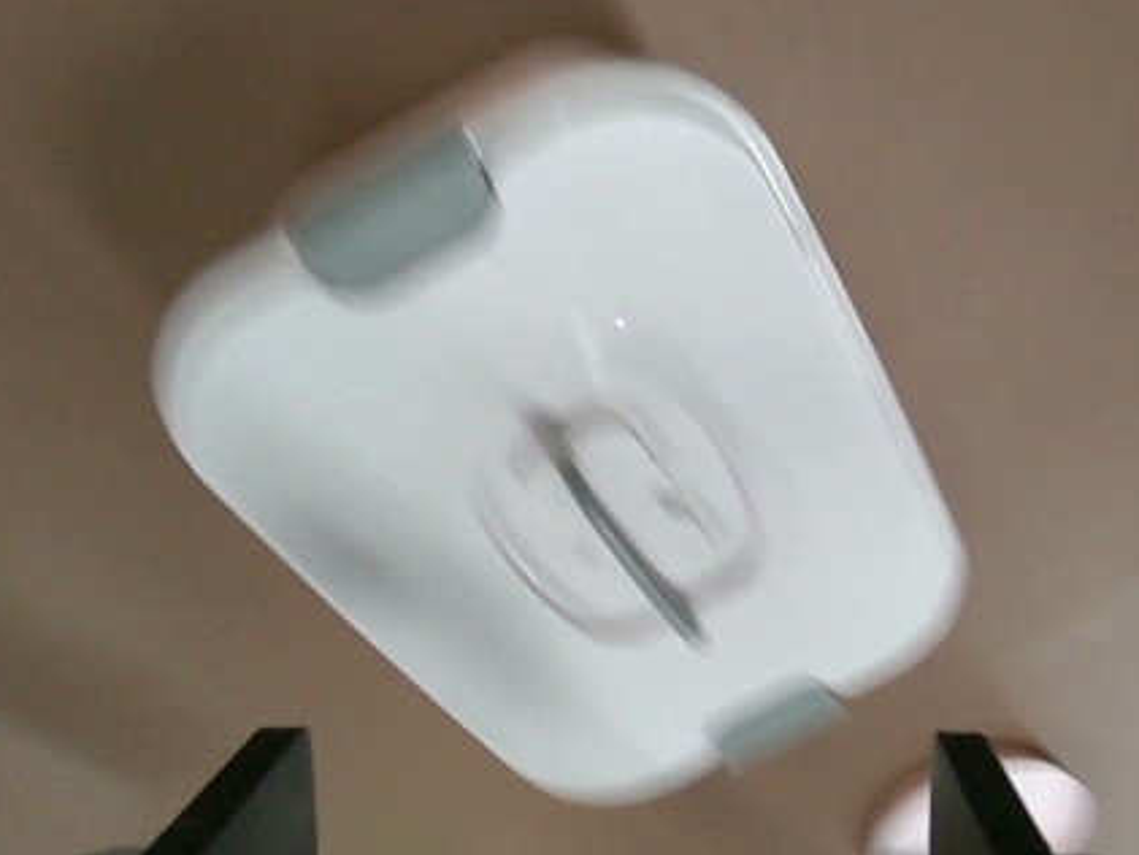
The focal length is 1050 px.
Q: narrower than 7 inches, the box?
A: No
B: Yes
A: A
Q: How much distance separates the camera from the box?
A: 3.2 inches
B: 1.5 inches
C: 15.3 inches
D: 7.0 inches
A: C
